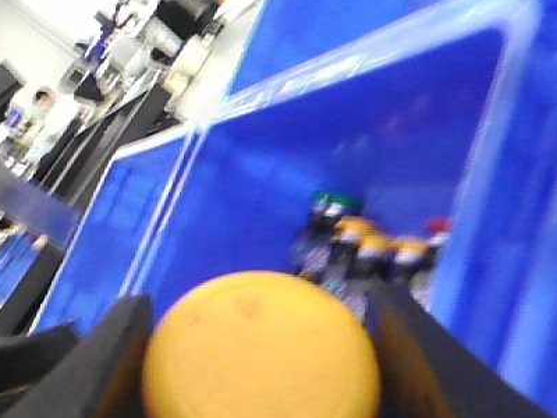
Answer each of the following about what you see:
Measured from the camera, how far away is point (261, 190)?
0.693 m

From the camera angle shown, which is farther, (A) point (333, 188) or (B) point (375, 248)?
(A) point (333, 188)

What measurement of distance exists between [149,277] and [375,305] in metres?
0.555

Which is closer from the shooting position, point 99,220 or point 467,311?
point 467,311

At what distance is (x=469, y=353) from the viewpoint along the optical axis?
0.093 metres

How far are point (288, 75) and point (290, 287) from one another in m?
0.427

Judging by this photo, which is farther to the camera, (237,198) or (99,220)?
(99,220)

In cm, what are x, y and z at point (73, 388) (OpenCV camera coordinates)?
(-2.5, 2.2, 8.5)

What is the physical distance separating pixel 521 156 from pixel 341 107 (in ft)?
0.689

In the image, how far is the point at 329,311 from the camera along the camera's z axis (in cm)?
11.9

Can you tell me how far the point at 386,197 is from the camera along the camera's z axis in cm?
64.1

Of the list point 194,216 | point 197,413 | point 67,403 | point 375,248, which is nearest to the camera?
point 67,403

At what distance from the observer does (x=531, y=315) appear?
23.7cm

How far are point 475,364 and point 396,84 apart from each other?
1.150ft

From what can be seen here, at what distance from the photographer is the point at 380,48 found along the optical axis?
413 mm

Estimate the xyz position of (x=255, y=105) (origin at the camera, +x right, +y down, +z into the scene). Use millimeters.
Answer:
(-19, -87, 568)

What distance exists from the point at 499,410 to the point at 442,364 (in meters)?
0.011

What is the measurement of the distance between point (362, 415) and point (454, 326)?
0.574 ft

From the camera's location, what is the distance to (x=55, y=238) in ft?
3.569

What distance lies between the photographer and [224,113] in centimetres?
63.6

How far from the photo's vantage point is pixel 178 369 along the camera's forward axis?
111mm

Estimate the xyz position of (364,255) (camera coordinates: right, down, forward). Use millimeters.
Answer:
(71, 38, 581)

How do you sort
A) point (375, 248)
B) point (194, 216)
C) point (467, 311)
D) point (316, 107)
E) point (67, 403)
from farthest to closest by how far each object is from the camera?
point (194, 216) > point (375, 248) > point (316, 107) > point (467, 311) > point (67, 403)
